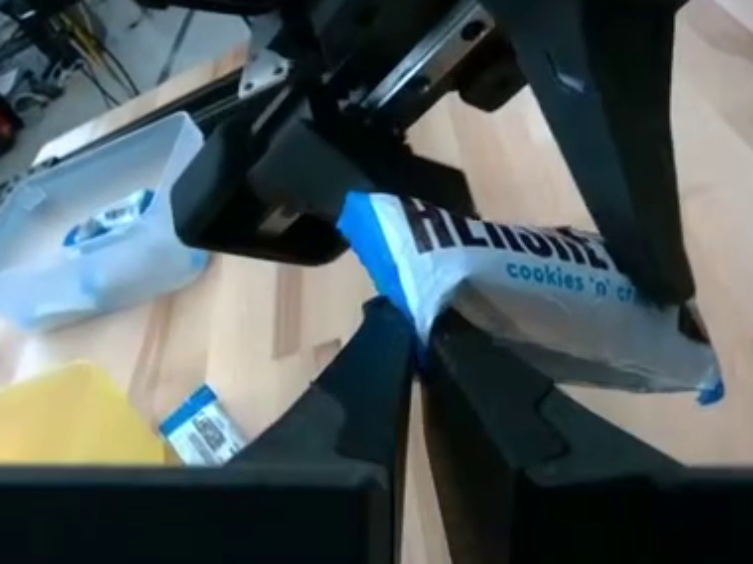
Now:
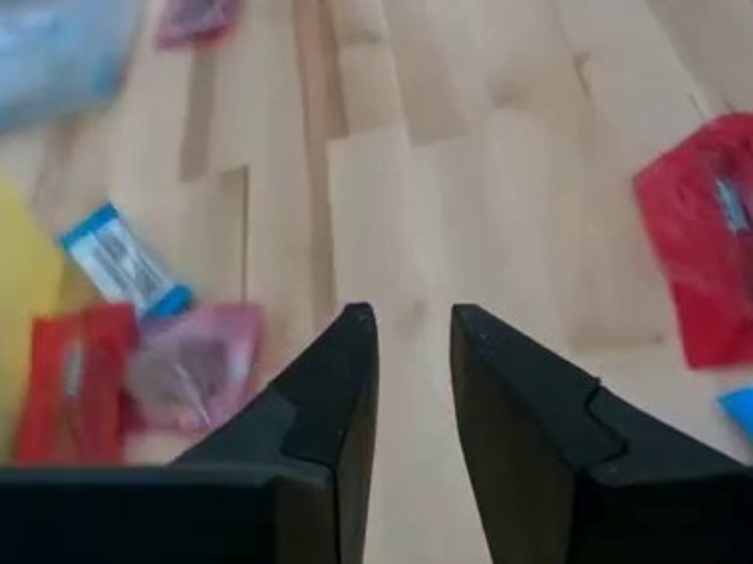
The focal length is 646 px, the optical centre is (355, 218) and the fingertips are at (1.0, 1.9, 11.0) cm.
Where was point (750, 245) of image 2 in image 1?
out of view
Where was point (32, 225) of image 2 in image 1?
[134, 411]
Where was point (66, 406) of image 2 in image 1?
out of view
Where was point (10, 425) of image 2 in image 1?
out of view
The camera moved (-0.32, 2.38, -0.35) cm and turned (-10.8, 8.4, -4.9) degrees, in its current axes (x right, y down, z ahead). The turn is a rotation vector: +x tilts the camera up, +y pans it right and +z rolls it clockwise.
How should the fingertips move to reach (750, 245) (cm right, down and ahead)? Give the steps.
Match in image 1: out of view, so can't triangulate
Estimated depth ≈ 23.2 cm
Right of the camera = (x − centre x) × depth ÷ focal length = (750 − 355) × 23.2 ÷ 646 = 14.2 cm
Down from the camera = (y − centre y) × depth ÷ focal length = (245 − 218) × 23.2 ÷ 646 = 1.0 cm
From the fingertips = (right, down, depth) − fingertips = (14.2, 1.0, 23.2) − (1.0, 1.9, 11.0) = (13.2, -0.9, 12.2) cm
Between the fingers? no
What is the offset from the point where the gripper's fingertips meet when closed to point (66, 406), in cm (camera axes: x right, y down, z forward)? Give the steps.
Match in image 1: out of view, so can't triangulate
Estimated depth ≈ 27.6 cm
Right of the camera = (x − centre x) × depth ÷ focal length = (66 − 355) × 27.6 ÷ 646 = -12.3 cm
Down from the camera = (y − centre y) × depth ÷ focal length = (406 − 218) × 27.6 ÷ 646 = 8.0 cm
From the fingertips = (right, down, depth) − fingertips = (-12.3, 8.0, 27.6) − (1.0, 1.9, 11.0) = (-13.3, 6.1, 16.6) cm
Between the fingers? no
